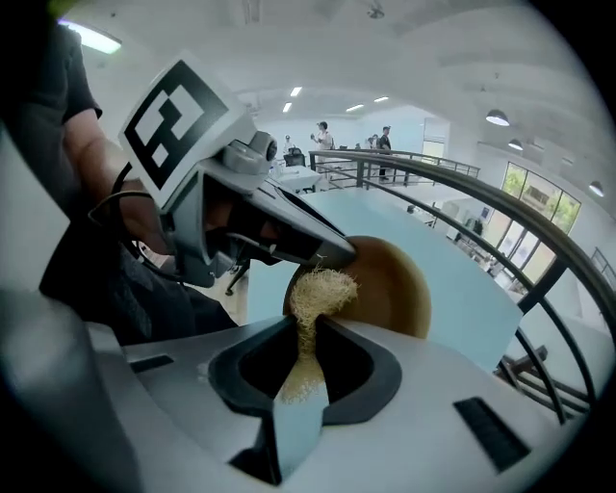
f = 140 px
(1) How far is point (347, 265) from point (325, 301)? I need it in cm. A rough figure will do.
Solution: approx. 6 cm
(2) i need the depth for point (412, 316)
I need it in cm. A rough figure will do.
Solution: approx. 10 cm
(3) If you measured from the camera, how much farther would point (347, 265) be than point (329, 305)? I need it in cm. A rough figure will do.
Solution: approx. 5 cm
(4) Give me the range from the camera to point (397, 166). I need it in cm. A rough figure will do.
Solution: approx. 77 cm
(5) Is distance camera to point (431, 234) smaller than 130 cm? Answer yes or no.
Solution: yes
